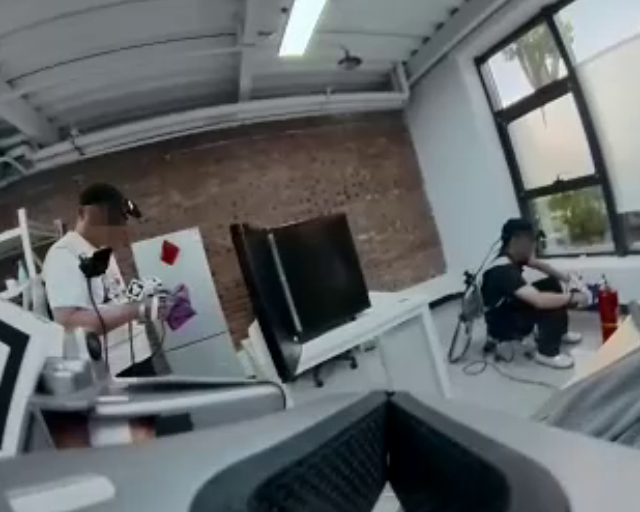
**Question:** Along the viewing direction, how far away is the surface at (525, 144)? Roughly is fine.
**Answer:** About 236 centimetres.

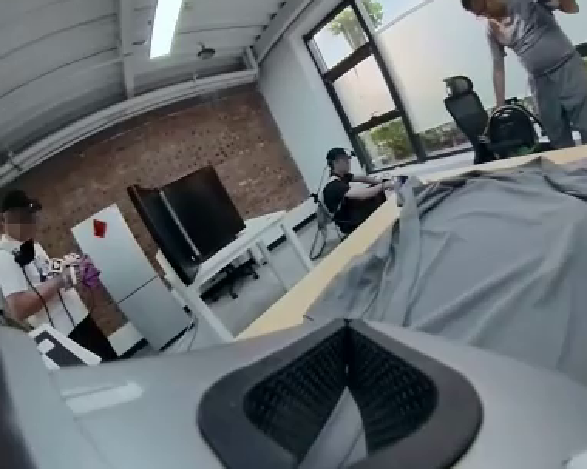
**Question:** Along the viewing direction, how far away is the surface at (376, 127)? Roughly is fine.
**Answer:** About 261 centimetres.

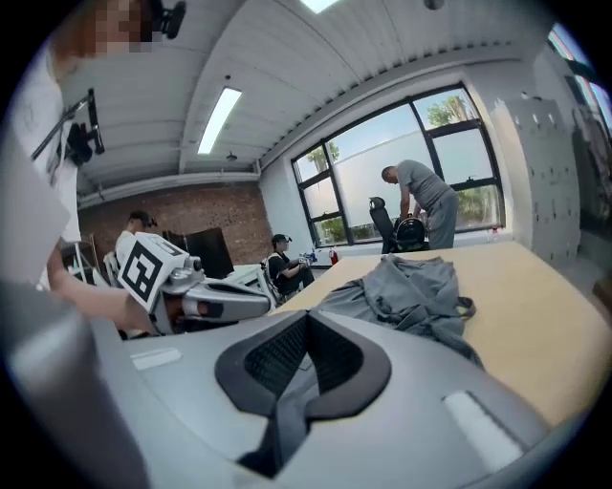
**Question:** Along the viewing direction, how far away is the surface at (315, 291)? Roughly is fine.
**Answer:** About 61 centimetres.

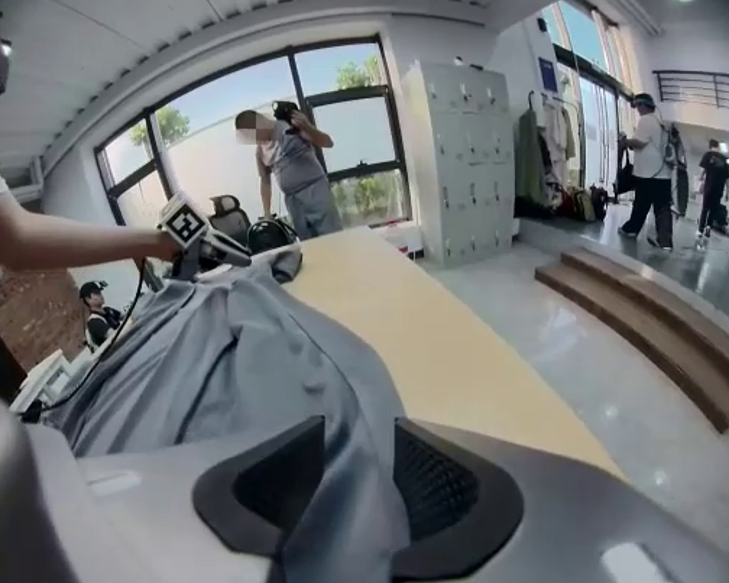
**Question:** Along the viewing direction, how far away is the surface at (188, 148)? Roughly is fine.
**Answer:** About 176 centimetres.

